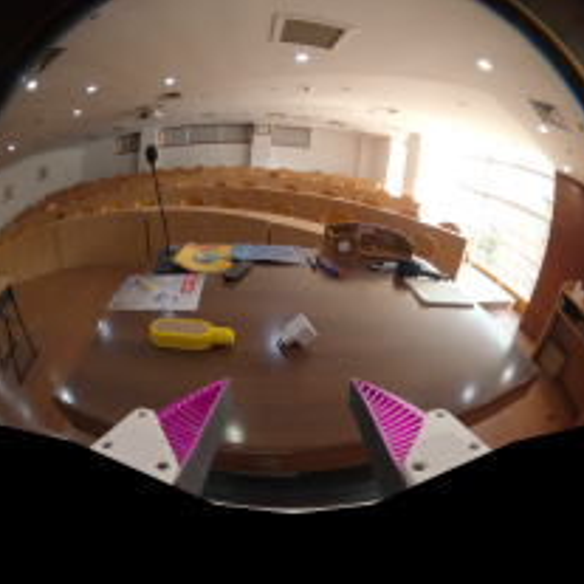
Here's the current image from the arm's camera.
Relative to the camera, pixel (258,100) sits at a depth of 3369 mm.
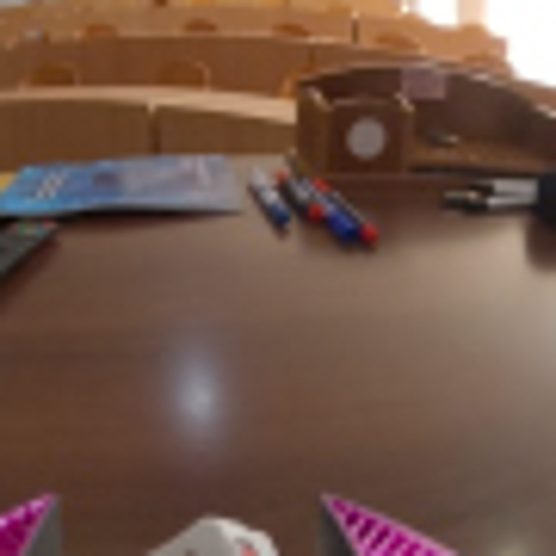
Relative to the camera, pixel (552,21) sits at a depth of 4414 mm.
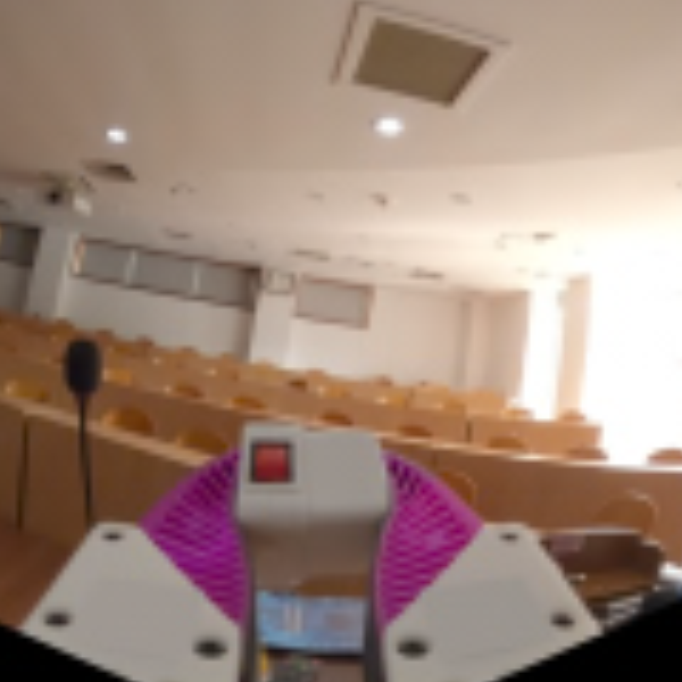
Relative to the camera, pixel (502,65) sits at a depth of 1544 mm.
